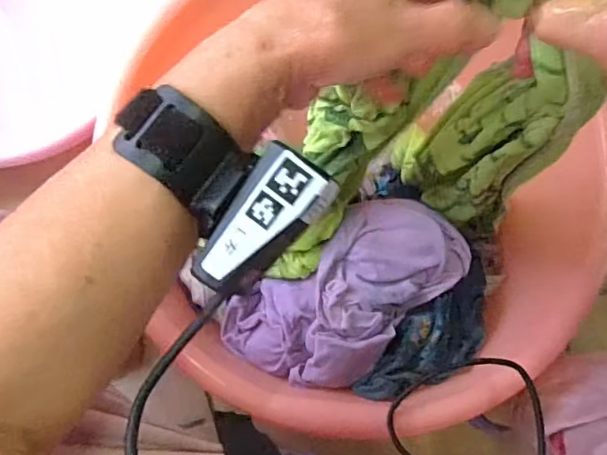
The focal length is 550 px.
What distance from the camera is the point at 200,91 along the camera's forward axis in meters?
0.231

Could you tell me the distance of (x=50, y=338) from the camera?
21.5cm

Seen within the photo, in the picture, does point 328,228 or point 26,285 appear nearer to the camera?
point 26,285

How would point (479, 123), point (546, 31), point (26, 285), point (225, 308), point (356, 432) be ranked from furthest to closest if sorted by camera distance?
point (225, 308), point (356, 432), point (479, 123), point (546, 31), point (26, 285)

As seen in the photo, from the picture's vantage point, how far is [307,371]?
49.6 cm

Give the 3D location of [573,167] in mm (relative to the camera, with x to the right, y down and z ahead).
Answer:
(271, -61, 557)

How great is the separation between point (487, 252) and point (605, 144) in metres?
0.166

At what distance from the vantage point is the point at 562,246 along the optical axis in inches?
21.73

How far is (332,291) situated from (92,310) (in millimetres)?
285

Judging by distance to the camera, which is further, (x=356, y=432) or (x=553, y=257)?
(x=553, y=257)

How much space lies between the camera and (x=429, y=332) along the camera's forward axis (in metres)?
0.507

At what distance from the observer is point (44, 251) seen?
21.7cm

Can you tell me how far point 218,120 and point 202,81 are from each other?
0.67 inches

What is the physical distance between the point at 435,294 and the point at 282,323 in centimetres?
15.1

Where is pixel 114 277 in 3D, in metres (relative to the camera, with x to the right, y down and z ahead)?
(-0.078, 0.021, 0.229)

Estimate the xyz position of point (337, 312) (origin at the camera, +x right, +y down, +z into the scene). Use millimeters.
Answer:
(30, 74, 484)

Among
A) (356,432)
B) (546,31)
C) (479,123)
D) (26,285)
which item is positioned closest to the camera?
(26,285)

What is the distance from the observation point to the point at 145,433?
0.354 m

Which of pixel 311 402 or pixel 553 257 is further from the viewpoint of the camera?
pixel 553 257

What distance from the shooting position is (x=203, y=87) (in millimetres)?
232

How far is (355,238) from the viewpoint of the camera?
51.3cm

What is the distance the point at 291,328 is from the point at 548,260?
271 mm

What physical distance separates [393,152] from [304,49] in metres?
0.447
